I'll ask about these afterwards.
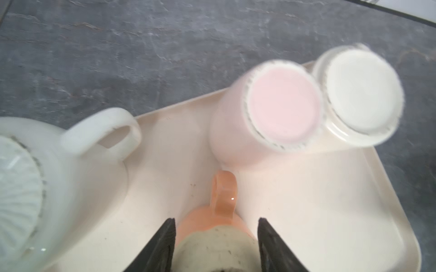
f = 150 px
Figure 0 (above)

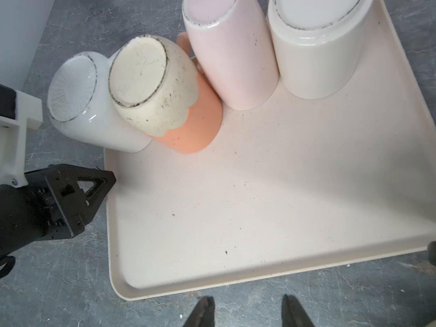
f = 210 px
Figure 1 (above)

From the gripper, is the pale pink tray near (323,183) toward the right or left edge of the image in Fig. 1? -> right
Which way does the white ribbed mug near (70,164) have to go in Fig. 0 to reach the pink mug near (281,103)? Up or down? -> up
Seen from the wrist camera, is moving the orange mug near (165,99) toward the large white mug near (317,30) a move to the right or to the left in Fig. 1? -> right
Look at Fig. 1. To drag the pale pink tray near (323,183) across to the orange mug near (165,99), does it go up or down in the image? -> up
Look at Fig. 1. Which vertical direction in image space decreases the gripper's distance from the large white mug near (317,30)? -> up
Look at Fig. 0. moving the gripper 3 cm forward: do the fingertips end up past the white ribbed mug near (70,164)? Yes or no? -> Yes.
